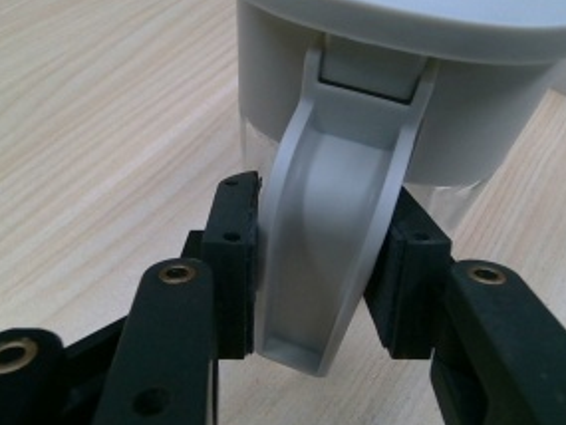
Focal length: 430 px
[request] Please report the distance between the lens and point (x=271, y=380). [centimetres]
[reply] 14.1
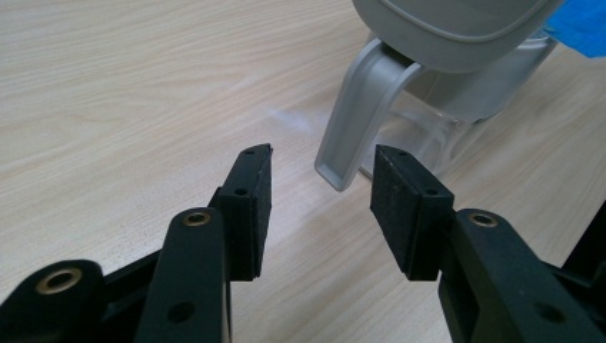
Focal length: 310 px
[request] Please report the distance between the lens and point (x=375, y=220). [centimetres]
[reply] 18.1
